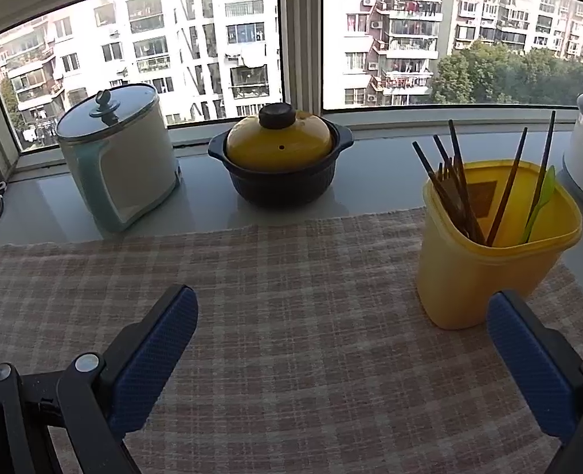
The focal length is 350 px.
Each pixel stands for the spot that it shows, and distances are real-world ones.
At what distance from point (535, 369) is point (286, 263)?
1.160 feet

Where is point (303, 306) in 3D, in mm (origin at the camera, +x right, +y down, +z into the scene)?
(12, 74, 373)

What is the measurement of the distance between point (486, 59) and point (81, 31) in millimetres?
776

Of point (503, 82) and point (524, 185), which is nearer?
point (524, 185)

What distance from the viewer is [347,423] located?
0.926 ft

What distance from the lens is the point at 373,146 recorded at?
0.582 m

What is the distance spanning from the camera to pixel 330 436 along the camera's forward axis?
27.5cm

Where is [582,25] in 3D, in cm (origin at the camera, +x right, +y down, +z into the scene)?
(63.4, -45.0, 47.0)

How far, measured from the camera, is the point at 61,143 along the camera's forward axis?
394 millimetres

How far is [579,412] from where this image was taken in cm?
5.0

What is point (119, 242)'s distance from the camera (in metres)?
0.455

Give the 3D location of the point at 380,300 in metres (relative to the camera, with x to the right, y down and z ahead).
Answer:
(0.094, 0.070, 0.370)

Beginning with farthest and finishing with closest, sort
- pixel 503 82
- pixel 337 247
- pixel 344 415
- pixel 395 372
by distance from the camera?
pixel 503 82 > pixel 337 247 > pixel 395 372 > pixel 344 415

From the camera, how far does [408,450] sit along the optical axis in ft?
0.839

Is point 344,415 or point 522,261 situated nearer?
point 522,261

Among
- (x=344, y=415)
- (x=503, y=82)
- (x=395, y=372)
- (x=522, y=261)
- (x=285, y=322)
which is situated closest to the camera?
(x=522, y=261)

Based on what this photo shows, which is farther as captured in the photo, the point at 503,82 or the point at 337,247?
the point at 503,82

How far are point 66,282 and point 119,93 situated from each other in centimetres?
28.7

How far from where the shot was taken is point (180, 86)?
0.572 meters

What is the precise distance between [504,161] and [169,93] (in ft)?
1.816

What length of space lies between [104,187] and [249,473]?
34.8cm

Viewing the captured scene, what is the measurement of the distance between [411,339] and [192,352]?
0.221 meters

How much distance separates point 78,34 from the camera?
0.472 m
